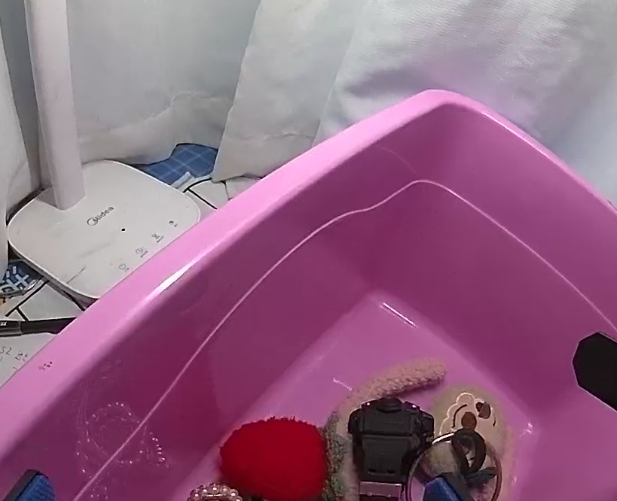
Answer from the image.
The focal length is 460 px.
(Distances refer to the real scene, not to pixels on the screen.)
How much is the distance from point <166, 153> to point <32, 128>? 15.6 cm
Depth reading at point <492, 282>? 32.7 cm
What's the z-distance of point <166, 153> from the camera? 44.4 cm
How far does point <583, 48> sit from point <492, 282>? 18.3 cm
